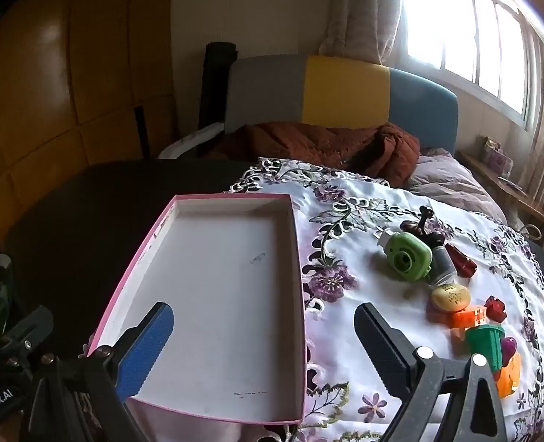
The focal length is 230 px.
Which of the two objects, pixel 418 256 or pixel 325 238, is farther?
pixel 325 238

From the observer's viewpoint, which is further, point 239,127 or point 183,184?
point 239,127

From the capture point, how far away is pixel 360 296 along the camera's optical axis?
22.9 cm

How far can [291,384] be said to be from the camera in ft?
0.498

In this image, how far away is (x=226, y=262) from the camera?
266mm

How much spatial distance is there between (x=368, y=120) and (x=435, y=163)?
343mm

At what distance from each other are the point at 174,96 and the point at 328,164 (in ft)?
3.940

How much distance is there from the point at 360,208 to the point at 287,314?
250 mm

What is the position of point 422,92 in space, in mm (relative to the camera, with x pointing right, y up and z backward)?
(668, 584, -719)

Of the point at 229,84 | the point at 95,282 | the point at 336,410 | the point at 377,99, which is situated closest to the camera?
the point at 336,410

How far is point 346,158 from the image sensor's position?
0.666 m

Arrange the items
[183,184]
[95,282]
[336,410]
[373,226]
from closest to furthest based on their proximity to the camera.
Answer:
[336,410], [95,282], [373,226], [183,184]

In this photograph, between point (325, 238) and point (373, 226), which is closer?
point (325, 238)

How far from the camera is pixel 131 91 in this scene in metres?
0.883

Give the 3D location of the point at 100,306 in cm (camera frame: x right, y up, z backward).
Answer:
(-20.7, -9.9, -20.1)

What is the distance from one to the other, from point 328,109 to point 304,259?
2.662 feet

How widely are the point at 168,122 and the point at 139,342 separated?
4.918ft

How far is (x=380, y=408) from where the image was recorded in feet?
0.408

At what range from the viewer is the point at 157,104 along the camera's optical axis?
110.9cm

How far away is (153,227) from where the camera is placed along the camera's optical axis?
0.277 metres

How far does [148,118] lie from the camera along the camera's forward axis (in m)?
1.068

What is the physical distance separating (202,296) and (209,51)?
1.261 meters

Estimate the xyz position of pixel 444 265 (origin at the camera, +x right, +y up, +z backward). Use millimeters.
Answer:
(226, -52, -228)
